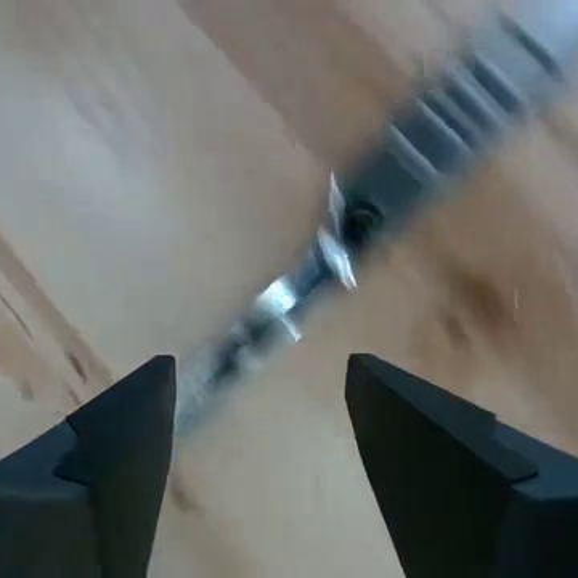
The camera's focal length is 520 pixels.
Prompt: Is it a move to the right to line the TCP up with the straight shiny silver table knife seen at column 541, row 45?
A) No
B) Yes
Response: B)

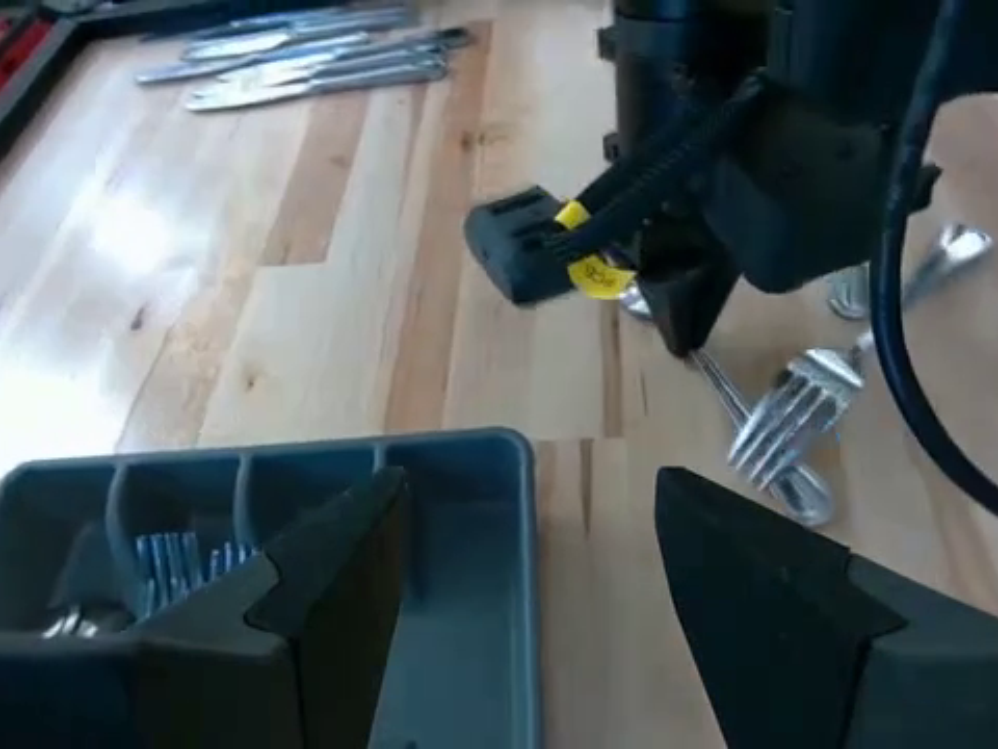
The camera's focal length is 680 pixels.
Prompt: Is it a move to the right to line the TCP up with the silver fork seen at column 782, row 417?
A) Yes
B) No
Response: A)

